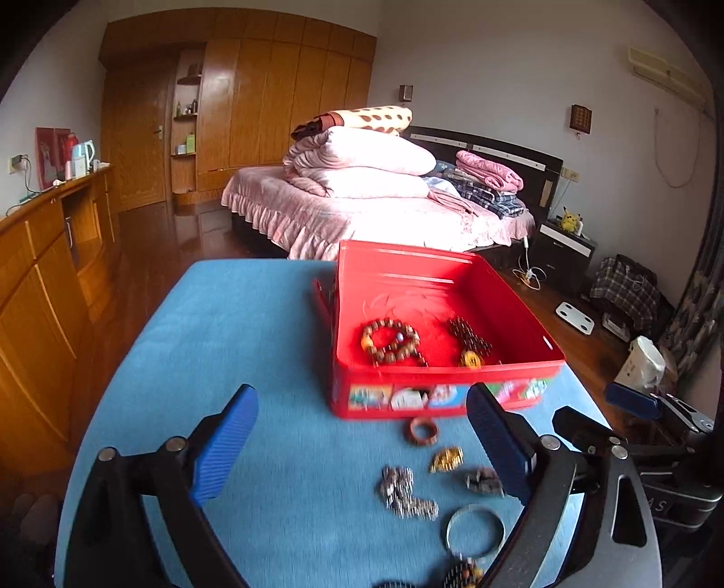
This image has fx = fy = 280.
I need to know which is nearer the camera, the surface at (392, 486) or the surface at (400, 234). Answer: surface at (392, 486)
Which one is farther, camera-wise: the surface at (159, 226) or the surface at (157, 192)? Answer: surface at (157, 192)
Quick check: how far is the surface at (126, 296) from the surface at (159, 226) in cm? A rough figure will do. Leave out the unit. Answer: 131
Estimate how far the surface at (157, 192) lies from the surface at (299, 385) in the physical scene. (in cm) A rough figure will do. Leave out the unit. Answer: 378
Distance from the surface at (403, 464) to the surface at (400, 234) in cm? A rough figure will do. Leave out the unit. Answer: 97
